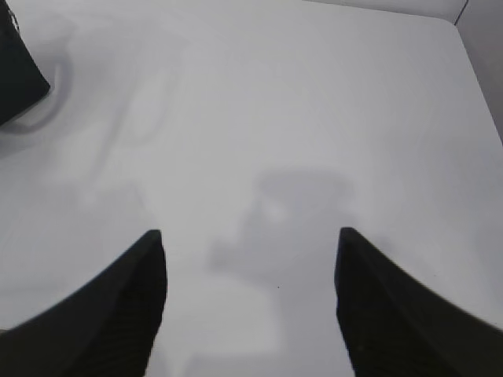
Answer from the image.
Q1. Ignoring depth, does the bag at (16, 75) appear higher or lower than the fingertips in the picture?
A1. Higher.

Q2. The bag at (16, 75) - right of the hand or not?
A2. No.

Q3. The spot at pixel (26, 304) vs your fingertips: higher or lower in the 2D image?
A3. Lower.

